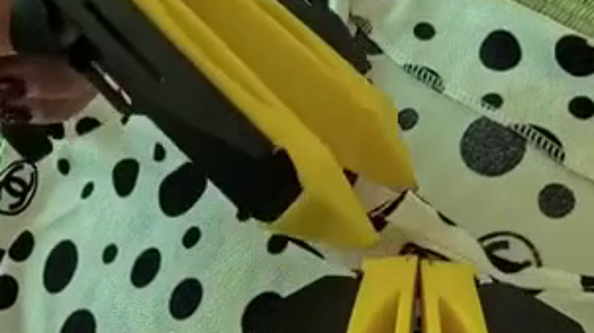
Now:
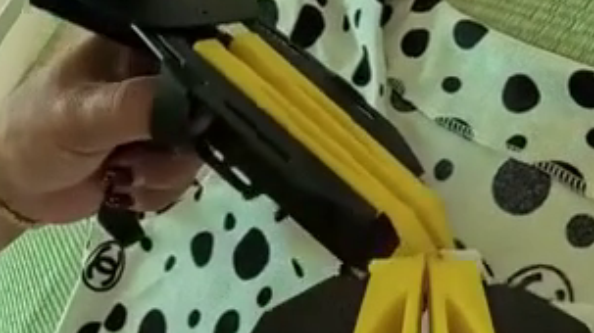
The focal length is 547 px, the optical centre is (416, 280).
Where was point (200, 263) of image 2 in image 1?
[122, 193]
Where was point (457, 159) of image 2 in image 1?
[424, 110]
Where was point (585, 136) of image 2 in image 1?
[567, 103]
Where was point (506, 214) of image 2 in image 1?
[474, 173]
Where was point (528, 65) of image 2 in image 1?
[512, 23]
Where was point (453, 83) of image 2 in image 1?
[427, 30]
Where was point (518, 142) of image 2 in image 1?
[493, 100]
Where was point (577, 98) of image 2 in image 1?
[562, 64]
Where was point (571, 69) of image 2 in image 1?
[559, 33]
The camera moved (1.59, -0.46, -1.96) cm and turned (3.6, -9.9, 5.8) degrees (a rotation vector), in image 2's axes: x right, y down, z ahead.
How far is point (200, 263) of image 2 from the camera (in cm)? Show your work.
Same point in image 1: (122, 193)
Lens distortion: too large to triangulate
Estimated depth ≈ 28.7 cm
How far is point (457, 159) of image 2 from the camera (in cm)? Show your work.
Same point in image 1: (424, 110)
Lens distortion: small
Corrected for the turn = (424, 110) rotated by (-3.6, 9.9, -5.8) degrees = (503, 140)
Shift in x = 503 - 457 = 46 px
Pixels from centre = 503 - 416 = 87 px
Depth = (focal length × move right - pixels from centre × move ahead) / shift = (547 × 1.59 - 87 × (-1.96)) / 46 = (869.73 - (-170.52)) / 46 = 1040.25 / 46 = 22.6 cm
